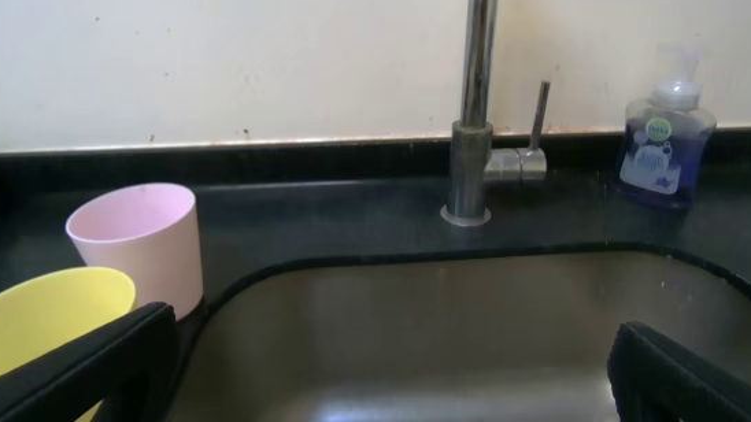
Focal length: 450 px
**Question:** Are the gripper and the faucet at pixel (476, 80) aligned to within 40 millimeters? (yes/no)
**Answer:** No.

**Question:** What distance along the pointing axis separates the jaws from the faucet at pixel (476, 80)? Answer in mm.
**Answer:** 304 millimeters.

**Question:** The pink cup at pixel (137, 247) or the blue soap bottle at pixel (665, 141): which one is nearer the fingertips?
**Answer:** The pink cup.

